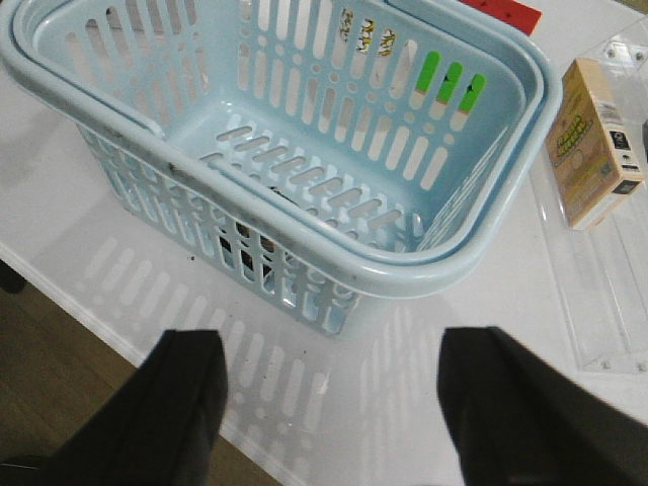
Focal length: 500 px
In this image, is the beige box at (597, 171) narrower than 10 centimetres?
yes
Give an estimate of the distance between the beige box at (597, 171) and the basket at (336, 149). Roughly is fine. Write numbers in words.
twenty-four centimetres
